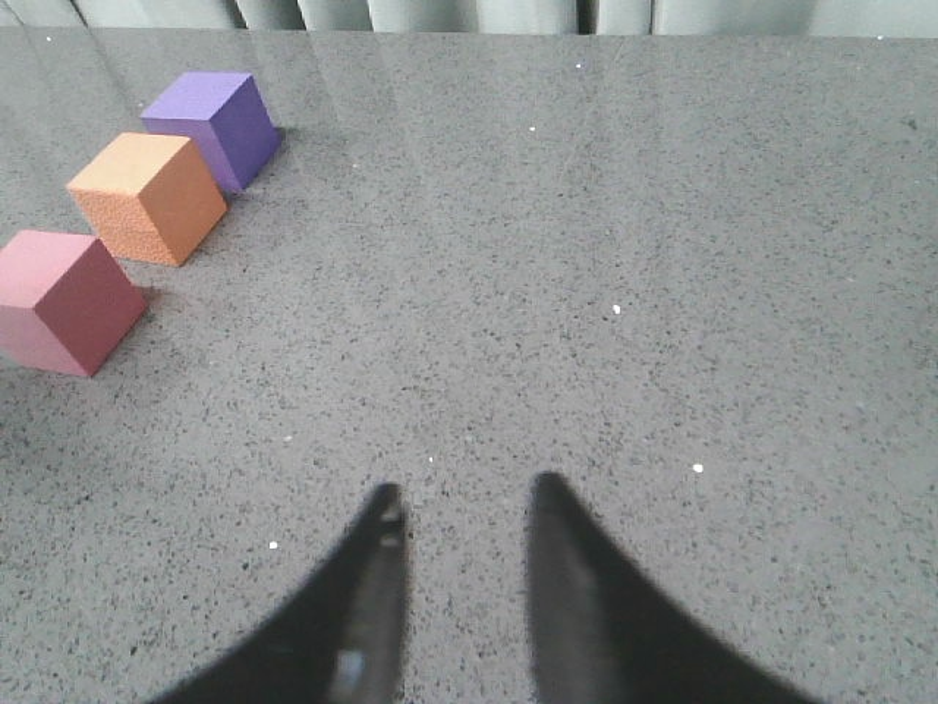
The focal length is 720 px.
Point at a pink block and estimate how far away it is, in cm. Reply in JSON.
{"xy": [69, 304], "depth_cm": 40.3}
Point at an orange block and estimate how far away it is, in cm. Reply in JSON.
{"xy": [148, 194], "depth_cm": 44.7}
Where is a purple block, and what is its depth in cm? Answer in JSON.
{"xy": [213, 109], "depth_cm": 49.5}
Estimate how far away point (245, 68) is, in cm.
66.4
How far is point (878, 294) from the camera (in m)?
0.372
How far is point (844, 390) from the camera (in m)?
0.337
